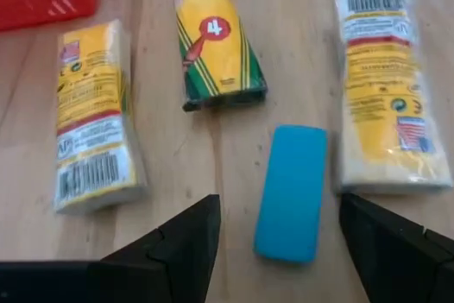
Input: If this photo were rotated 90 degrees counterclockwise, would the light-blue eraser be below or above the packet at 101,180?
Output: above
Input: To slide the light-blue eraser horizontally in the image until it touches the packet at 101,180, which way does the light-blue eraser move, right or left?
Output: left
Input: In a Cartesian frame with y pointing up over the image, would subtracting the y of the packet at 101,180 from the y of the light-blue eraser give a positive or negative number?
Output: negative
